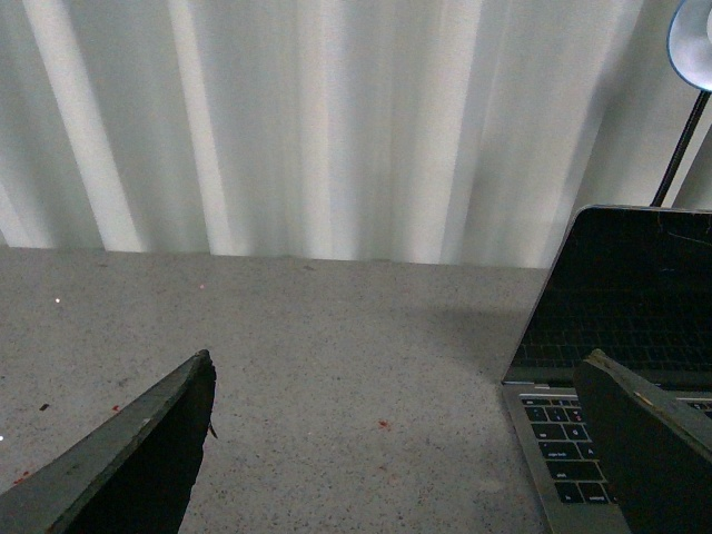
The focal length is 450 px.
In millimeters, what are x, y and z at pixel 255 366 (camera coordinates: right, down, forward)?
(-100, 93, 443)

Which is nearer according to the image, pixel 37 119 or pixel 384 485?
pixel 384 485

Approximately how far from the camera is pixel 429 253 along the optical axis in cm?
62.8

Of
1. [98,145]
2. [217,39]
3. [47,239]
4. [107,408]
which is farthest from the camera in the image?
[47,239]

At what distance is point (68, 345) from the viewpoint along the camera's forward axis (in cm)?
45.5

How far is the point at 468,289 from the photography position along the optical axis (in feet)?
1.923

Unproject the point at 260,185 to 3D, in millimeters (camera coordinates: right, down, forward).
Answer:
(-127, -119, 595)

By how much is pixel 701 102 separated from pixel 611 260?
0.242 m

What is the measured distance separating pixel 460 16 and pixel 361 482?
0.462m

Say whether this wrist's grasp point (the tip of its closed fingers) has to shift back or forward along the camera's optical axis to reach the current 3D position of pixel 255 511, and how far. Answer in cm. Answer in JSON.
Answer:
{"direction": "forward", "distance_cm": 21.6}

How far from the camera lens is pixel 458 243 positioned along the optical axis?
0.624m

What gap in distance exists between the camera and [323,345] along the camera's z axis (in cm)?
47.7

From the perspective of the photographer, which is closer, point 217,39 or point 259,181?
point 217,39

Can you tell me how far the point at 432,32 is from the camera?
48.3 centimetres

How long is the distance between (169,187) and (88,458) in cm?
59.9

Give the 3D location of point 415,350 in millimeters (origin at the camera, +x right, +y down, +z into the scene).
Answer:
(65, 83, 477)

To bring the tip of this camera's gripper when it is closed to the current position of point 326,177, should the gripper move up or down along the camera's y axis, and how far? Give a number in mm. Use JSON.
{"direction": "up", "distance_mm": 143}

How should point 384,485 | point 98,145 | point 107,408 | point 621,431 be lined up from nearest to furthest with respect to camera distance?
point 621,431 → point 384,485 → point 107,408 → point 98,145

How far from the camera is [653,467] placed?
0.077m

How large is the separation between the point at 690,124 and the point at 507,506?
425mm

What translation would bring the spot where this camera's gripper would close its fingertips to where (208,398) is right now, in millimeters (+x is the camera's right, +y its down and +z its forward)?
(-40, 5, -8)

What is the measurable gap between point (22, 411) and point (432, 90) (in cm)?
52.1

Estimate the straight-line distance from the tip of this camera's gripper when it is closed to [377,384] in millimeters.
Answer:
342

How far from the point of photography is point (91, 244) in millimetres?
645

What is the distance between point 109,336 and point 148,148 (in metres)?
0.251

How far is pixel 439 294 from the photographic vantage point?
57.4cm

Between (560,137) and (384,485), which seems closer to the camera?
(384,485)
